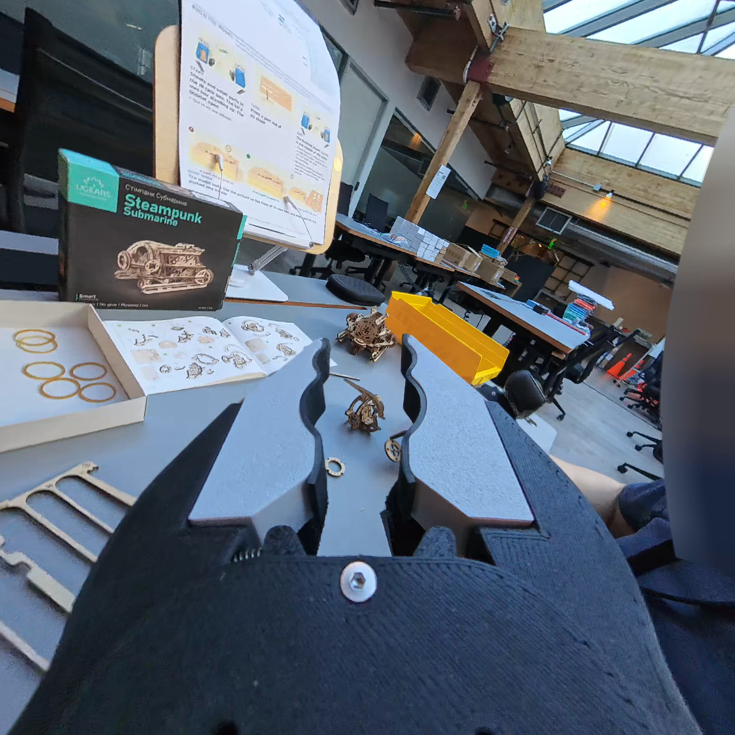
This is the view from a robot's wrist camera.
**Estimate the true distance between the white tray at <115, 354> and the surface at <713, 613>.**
586 millimeters

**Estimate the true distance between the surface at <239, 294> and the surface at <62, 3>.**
3842 millimeters

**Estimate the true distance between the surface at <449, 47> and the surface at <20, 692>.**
6254 millimeters

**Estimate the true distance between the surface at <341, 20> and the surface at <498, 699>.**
5634 millimeters

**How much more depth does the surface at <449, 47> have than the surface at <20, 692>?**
4084 millimeters

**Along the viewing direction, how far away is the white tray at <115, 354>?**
322 millimeters

